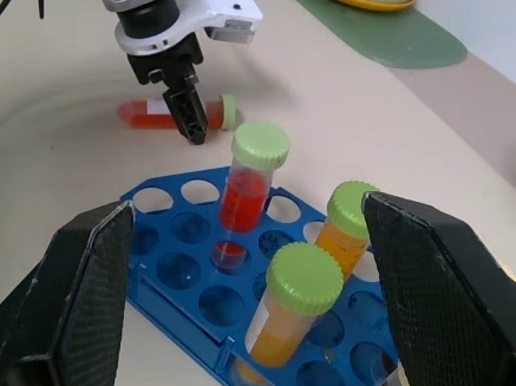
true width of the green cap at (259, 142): 1.3 inches
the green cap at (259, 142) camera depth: 11.0 inches
